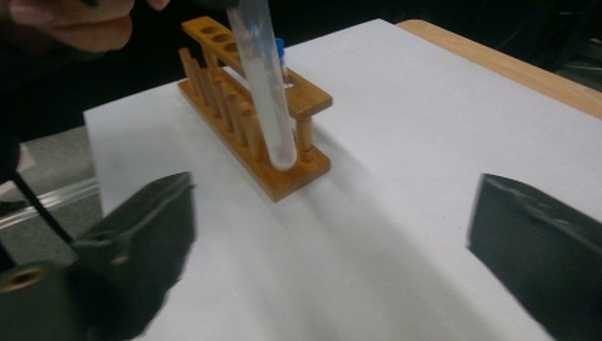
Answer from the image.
Depth order question: does pixel (158,297) come after the wooden rack at (247,121) going away from the camera? (yes/no) No
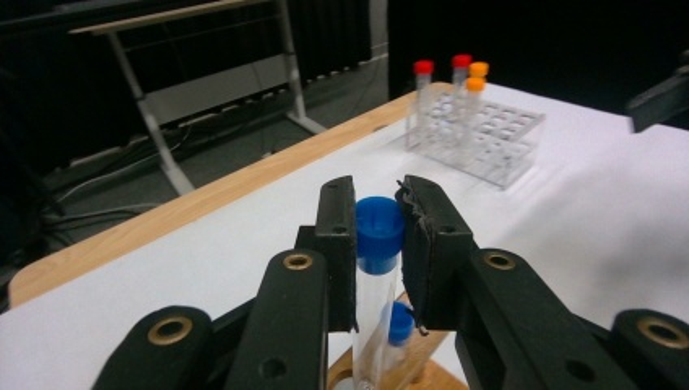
Depth order question: does the blue-capped tube at (379,244) come after pixel (161,301) going away from the camera? (yes/no) No
